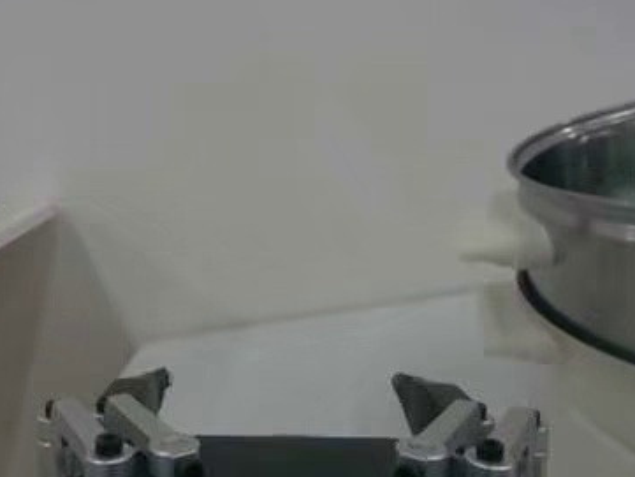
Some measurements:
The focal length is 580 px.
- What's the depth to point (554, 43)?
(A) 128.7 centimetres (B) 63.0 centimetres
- B
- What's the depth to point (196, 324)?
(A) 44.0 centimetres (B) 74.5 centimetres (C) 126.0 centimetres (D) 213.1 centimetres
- B
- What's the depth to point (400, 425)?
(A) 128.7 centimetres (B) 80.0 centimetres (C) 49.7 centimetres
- C
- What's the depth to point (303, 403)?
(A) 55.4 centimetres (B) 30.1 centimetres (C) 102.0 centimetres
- A
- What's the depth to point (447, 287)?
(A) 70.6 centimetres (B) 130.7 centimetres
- A
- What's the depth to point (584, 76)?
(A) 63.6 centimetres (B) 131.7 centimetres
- A
